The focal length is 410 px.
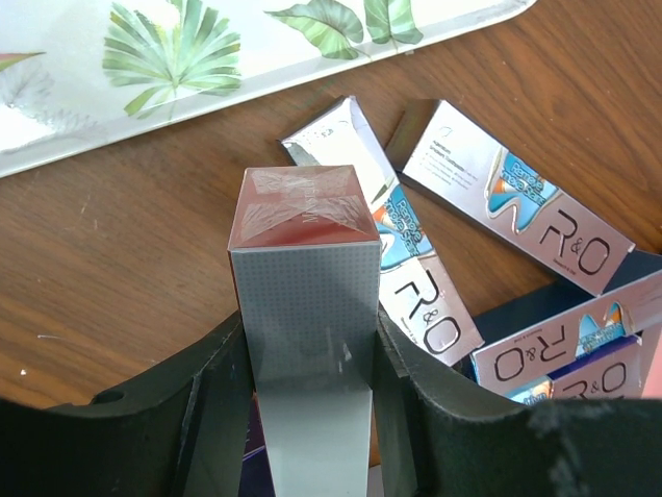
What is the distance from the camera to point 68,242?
0.768 ft

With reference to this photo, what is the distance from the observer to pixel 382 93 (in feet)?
0.839

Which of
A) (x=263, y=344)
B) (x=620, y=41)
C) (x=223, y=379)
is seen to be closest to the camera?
(x=223, y=379)

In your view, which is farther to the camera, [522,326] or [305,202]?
[522,326]

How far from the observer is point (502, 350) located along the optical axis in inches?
11.14

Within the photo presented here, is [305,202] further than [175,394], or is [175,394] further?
[305,202]

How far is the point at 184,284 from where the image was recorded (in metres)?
0.257

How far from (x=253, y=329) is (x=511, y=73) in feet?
0.841

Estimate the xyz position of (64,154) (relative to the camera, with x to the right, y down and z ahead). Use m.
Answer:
(-0.136, -0.048, 0.206)

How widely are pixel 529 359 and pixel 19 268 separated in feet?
1.104

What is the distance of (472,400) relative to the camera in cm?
6.9

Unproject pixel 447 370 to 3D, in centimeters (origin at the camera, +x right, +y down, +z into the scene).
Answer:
(2.6, 2.7, 8.9)

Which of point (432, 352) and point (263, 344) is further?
point (432, 352)

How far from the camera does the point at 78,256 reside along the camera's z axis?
23.7cm

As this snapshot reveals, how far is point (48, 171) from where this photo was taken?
0.223 metres

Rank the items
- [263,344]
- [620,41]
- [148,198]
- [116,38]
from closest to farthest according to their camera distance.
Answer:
[263,344] < [116,38] < [148,198] < [620,41]

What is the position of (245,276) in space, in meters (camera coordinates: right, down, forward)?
(-0.023, 0.008, 0.108)

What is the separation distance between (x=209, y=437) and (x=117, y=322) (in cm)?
19.8

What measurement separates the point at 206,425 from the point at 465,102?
0.258 m

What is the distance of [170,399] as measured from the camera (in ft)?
0.226

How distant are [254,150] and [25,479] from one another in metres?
0.222

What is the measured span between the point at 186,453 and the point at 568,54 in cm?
33.2

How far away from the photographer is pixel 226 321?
0.125 m
